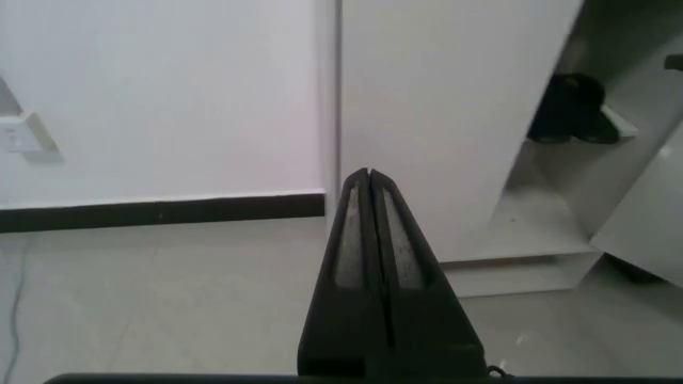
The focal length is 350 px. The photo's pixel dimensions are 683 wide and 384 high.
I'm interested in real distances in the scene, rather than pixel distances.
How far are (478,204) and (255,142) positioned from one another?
397 mm

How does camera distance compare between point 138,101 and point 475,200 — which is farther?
point 138,101

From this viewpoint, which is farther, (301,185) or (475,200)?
(301,185)

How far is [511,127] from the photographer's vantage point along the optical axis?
1.262 feet

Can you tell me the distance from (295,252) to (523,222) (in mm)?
423

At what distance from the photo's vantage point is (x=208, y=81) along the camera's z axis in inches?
22.00

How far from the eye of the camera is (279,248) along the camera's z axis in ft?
2.254

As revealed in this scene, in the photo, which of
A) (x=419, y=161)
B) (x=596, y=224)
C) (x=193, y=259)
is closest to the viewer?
(x=419, y=161)

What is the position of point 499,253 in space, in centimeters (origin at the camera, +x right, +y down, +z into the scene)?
(26.1, 9.2, 54.7)

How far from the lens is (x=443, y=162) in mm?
407

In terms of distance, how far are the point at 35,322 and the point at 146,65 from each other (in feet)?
1.582

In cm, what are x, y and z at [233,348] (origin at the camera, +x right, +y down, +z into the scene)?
(-17.1, 25.0, 56.2)

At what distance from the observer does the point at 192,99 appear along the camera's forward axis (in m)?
0.575

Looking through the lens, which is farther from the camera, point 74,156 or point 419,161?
point 74,156

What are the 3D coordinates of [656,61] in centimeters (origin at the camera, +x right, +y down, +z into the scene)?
(42.2, -17.8, 44.3)

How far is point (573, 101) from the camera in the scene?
0.482 m

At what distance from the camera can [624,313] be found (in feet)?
1.996

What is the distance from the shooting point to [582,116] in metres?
0.465

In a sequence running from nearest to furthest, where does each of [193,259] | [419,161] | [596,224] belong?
[419,161] → [596,224] → [193,259]

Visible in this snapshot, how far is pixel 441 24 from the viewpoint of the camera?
306 millimetres

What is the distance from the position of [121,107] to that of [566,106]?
2.272 feet

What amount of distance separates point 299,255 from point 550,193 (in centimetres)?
49.2

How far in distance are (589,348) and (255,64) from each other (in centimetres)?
72.5
